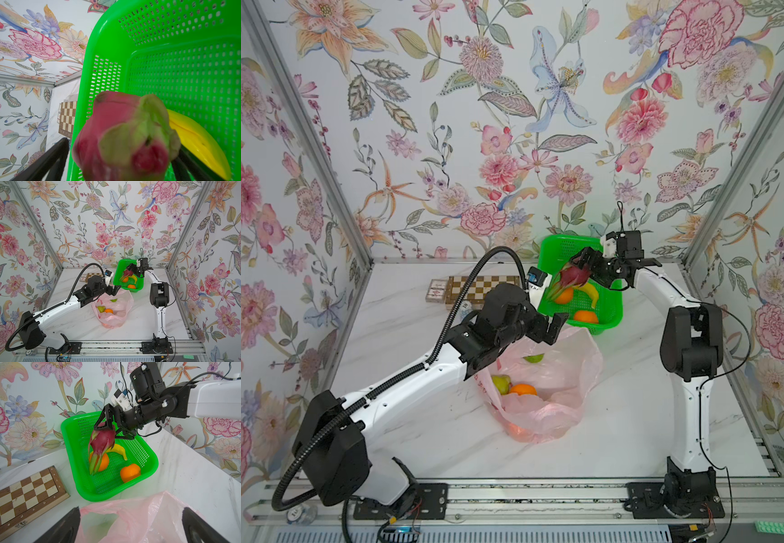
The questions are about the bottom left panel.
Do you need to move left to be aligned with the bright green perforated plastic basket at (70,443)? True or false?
true
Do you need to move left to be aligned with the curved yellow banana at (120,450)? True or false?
true
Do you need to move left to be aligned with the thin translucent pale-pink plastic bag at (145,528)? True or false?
false
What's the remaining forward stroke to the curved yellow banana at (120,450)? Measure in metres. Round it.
0.36 metres
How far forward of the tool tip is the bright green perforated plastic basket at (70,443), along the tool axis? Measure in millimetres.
300 millimetres
